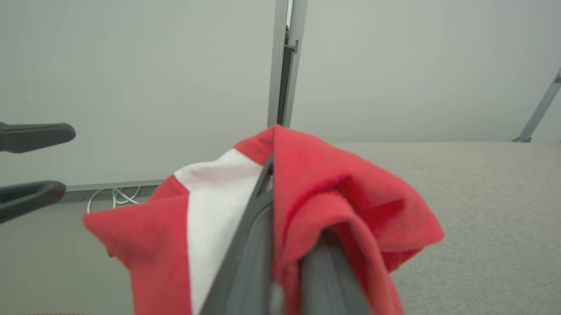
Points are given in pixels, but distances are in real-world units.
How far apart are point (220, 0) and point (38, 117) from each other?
527mm

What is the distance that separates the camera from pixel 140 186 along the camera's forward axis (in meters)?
0.824

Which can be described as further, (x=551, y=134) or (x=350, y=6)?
(x=551, y=134)

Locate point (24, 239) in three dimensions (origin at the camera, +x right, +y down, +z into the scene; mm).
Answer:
(-680, 220, 628)

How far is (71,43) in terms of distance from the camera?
511 mm

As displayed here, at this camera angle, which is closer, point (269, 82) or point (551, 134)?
point (269, 82)

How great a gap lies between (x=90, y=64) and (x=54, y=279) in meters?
0.507

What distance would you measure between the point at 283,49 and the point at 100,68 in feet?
1.454

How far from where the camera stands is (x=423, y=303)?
0.671 ft

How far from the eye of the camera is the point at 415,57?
0.713 metres

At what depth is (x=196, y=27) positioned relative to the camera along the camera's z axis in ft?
1.808

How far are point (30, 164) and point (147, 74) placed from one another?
0.419 meters

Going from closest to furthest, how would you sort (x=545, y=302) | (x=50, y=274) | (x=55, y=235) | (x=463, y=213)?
(x=545, y=302)
(x=463, y=213)
(x=50, y=274)
(x=55, y=235)

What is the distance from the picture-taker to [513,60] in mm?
794

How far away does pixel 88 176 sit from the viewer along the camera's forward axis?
69.7cm

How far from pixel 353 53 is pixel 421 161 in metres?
0.408

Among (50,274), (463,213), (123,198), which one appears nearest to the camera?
(463,213)

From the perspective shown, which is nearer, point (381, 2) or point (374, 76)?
point (381, 2)

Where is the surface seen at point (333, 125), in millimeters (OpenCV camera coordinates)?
(176, -107, 798)

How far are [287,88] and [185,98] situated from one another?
282mm

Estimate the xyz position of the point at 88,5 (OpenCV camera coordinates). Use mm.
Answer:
(-402, -319, 482)

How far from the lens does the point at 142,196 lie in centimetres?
78.4

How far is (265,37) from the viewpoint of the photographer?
0.596 metres
